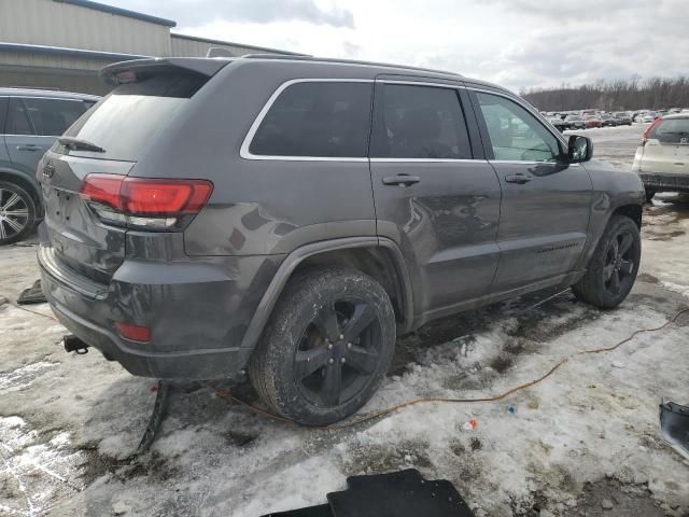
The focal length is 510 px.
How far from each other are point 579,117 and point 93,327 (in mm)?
64774

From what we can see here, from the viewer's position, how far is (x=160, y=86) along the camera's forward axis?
249cm

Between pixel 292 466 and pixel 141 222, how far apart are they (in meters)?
1.34

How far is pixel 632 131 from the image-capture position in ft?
137

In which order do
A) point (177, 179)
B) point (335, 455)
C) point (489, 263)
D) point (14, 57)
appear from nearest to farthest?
point (177, 179) → point (335, 455) → point (489, 263) → point (14, 57)

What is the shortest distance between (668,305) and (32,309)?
223 inches

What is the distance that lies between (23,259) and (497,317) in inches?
203

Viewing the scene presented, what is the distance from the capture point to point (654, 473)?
251 cm

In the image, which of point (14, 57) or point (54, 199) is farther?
point (14, 57)

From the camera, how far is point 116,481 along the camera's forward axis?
7.65ft

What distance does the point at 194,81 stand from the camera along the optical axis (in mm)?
2365

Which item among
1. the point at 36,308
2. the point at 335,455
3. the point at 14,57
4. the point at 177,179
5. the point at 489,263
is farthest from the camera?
the point at 14,57

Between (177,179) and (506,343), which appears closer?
(177,179)

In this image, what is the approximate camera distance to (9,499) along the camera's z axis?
2230mm

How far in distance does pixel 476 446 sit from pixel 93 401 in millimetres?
2177

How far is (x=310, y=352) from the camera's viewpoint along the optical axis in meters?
2.60

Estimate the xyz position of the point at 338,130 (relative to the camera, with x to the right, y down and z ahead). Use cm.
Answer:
(-3, -66, 264)

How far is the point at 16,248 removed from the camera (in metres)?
6.25

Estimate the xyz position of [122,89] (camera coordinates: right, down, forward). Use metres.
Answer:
(-1.20, -0.91, 2.76)

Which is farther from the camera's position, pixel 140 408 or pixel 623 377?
pixel 623 377

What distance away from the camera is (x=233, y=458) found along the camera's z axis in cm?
251

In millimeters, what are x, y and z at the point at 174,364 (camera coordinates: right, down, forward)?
(-741, 463, 2232)

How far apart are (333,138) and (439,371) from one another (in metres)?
1.73
